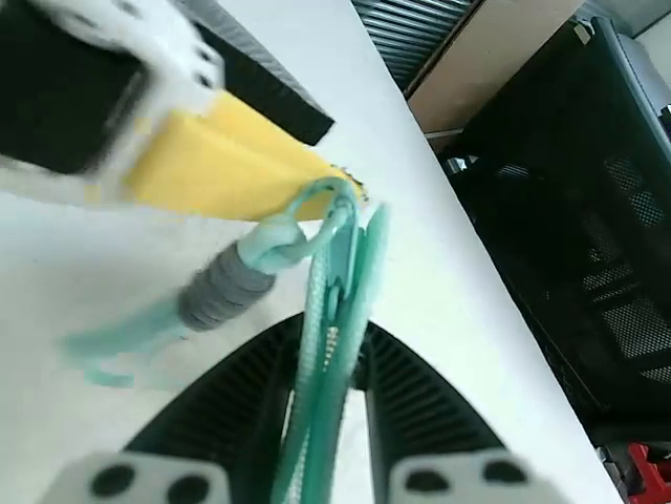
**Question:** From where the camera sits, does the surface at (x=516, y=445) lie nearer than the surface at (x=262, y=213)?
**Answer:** Nope

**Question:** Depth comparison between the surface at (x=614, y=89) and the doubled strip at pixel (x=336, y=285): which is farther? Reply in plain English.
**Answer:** The surface at (x=614, y=89), by depth.

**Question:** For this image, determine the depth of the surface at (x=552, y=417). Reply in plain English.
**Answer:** 0.438m, roughly.

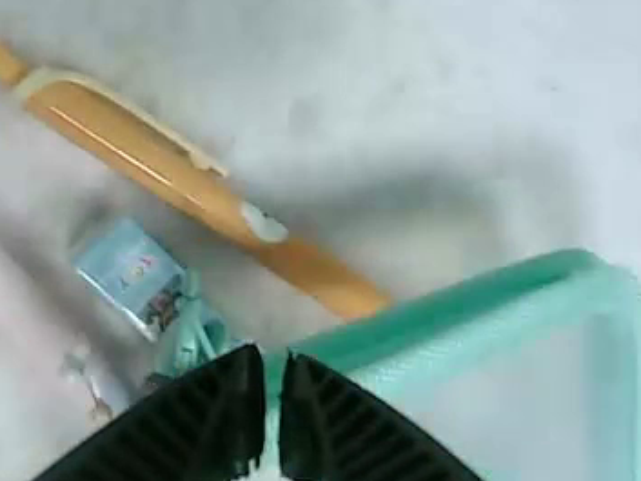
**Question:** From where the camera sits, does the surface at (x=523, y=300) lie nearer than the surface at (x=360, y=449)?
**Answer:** Nope

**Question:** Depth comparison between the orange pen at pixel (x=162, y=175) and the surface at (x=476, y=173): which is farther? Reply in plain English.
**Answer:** The surface at (x=476, y=173), by depth.

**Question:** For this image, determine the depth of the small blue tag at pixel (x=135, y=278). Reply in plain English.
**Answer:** 0.177m, roughly.

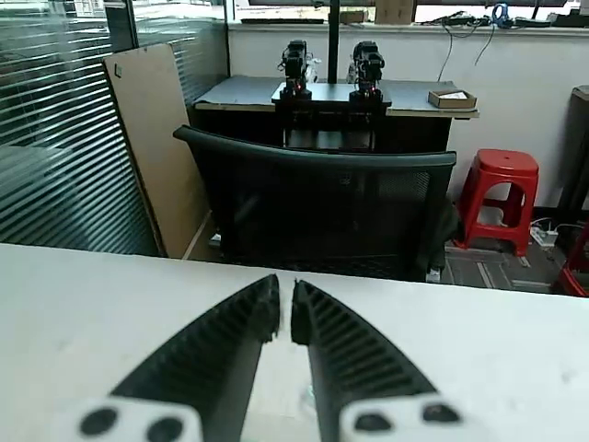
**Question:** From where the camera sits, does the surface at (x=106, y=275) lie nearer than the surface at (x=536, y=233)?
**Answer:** Yep

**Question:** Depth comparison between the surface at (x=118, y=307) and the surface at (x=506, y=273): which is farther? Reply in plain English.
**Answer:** The surface at (x=506, y=273), by depth.

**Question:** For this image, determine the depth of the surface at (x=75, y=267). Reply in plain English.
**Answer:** 0.668m, roughly.

